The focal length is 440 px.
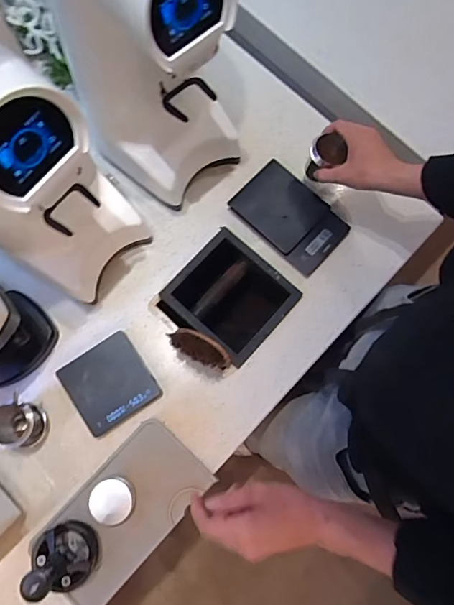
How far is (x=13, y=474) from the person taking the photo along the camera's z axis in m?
0.67

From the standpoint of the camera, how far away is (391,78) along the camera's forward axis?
84.2 centimetres

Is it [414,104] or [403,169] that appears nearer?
[403,169]

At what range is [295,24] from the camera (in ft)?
2.89

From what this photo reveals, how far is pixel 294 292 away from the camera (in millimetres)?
726

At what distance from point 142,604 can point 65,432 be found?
92.6cm

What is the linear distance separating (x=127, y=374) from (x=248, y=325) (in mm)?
260

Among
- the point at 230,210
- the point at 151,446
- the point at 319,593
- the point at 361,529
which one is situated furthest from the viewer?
the point at 319,593

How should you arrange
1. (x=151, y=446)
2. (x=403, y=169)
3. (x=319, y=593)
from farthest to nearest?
(x=319, y=593) → (x=151, y=446) → (x=403, y=169)

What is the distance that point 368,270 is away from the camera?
74.7cm

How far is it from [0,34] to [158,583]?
1405 millimetres

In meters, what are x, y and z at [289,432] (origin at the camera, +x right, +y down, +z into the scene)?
(0.100, 0.210, 0.711)

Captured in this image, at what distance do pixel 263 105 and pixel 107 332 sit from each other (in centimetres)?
48.8

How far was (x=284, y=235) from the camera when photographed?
73.8 cm

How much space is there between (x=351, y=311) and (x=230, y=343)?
240 mm

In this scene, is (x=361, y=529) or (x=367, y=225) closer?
(x=361, y=529)

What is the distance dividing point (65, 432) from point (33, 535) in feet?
0.48

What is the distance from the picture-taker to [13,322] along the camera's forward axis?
57.3 centimetres

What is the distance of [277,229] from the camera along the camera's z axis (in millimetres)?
737

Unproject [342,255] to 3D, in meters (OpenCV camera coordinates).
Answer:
(0.196, -0.080, 0.747)

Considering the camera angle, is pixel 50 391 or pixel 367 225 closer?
pixel 50 391

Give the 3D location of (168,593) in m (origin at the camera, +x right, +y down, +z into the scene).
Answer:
(-0.174, 0.866, 1.308)

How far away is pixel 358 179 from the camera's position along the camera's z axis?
64.8cm
